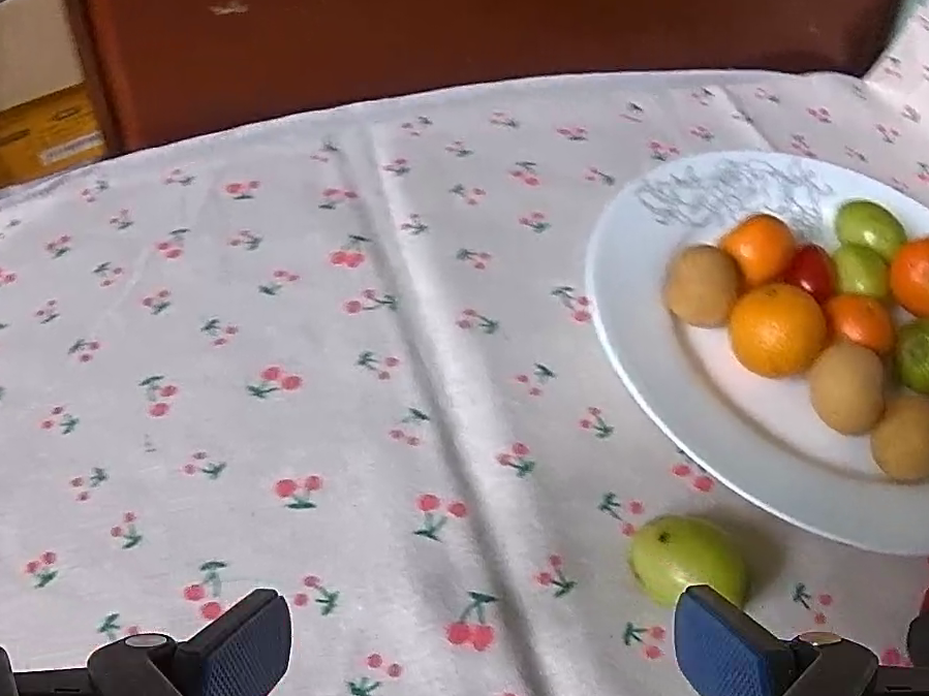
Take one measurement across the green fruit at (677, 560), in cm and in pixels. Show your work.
Actual size ≈ 3.2 cm
Edge pixels: (628, 560), (744, 561)
Apparent size = sqrt((744 - 628)^2 + (561 - 560)^2) = 116 px
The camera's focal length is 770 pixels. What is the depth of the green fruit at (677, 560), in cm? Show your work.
Distance = focal length * actual size / apparent size = 770 * 3.2 / 116 = 21.2 cm
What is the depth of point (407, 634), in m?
0.205
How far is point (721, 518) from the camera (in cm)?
22.9
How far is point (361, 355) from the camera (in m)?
0.265
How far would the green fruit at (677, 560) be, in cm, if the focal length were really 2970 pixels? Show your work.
Distance = focal length * actual size / apparent size = 2970 * 3.2 / 116 = 81.9 cm
